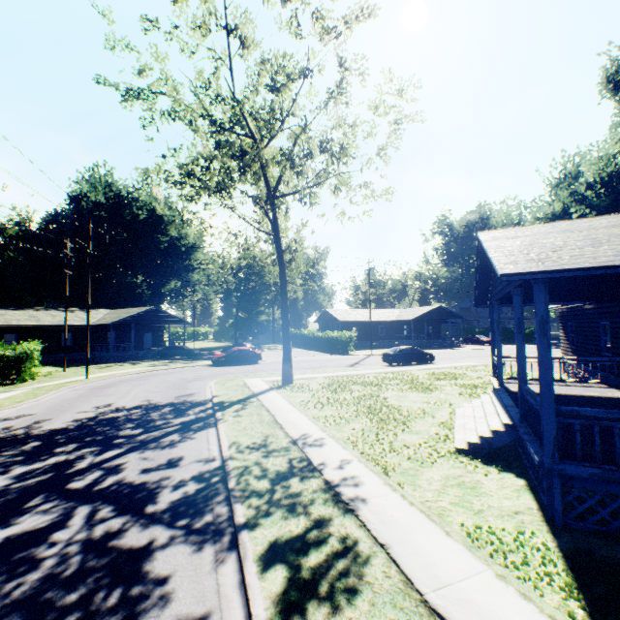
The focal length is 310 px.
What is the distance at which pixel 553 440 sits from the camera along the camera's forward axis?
5.54 m

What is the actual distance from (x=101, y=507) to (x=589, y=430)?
11.1 meters

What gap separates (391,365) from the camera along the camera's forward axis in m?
26.9

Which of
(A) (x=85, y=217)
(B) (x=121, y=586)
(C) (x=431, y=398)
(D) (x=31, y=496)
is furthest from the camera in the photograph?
(A) (x=85, y=217)

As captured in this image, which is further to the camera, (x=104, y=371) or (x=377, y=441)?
(x=104, y=371)

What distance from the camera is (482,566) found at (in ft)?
14.7

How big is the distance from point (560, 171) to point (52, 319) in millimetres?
48645

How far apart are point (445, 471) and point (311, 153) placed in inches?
556

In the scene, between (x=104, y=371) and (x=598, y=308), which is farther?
(x=104, y=371)

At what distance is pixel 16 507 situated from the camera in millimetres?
6398

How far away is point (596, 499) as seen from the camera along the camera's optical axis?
532 centimetres

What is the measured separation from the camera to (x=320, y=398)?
15.5m

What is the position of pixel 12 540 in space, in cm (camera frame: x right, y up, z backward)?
(-517, -400, -538)

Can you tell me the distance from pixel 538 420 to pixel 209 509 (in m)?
6.88

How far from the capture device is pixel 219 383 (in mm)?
20000

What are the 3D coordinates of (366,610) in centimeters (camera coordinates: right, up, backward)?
(70, -370, -381)

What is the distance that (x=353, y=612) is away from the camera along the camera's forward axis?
379 cm

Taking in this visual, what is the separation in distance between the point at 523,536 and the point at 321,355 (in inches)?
1358

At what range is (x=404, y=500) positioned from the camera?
6.20m

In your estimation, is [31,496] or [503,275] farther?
[31,496]

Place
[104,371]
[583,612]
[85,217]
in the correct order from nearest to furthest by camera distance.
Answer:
[583,612], [104,371], [85,217]

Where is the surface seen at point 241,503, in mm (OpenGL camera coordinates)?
(-1367, -3870, -6207)

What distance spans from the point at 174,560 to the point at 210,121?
649 inches
